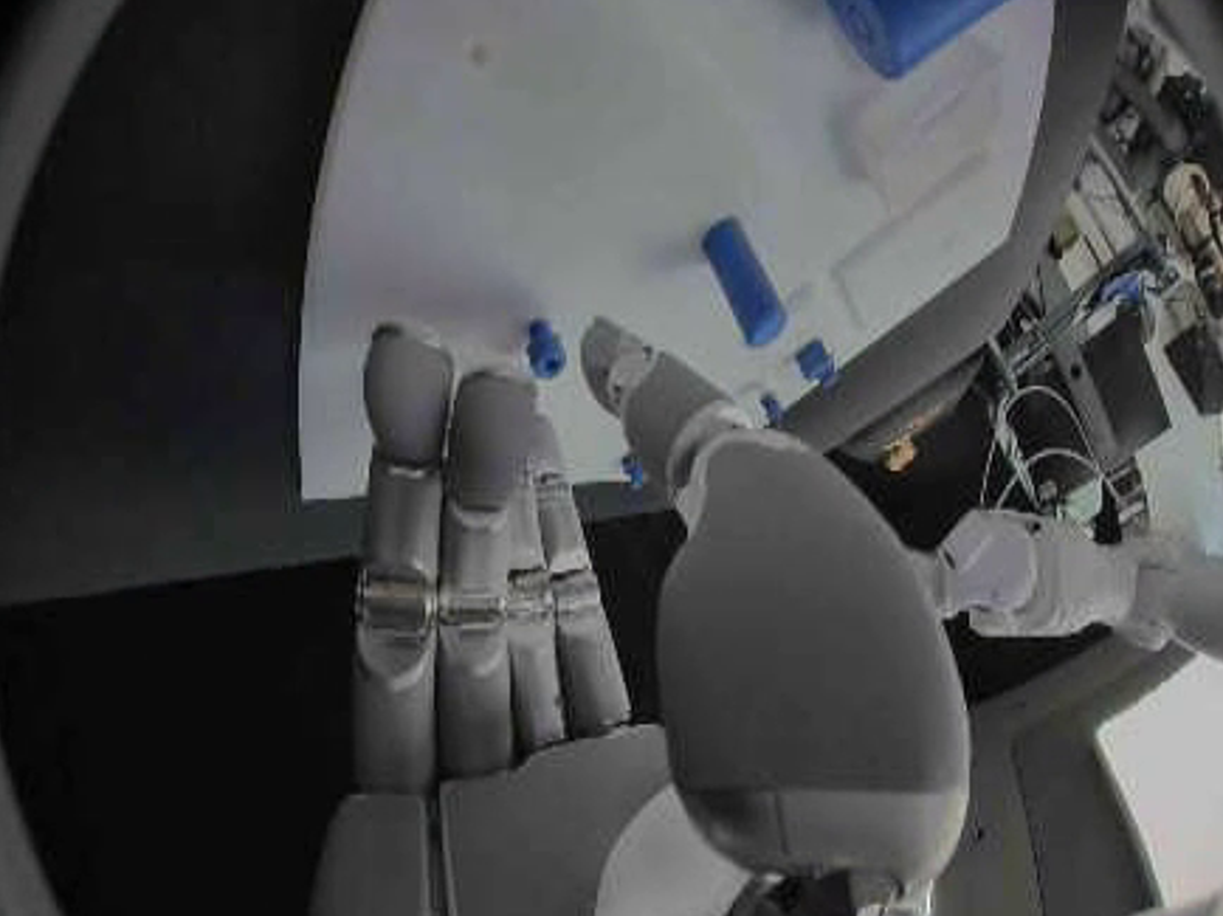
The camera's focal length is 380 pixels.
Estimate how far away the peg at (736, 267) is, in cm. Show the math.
Real size ≈ 4.0 cm
Endpoints: (716, 224), (771, 338)
Size in the image = √((771 − 716)² + (338 − 224)²) = 127 px
Depth = focal length × real size / size in the image = 380 × 4.0 / 127 = 12.0 cm
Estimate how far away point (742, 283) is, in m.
0.115
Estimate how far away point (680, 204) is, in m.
0.116
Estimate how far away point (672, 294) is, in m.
0.157
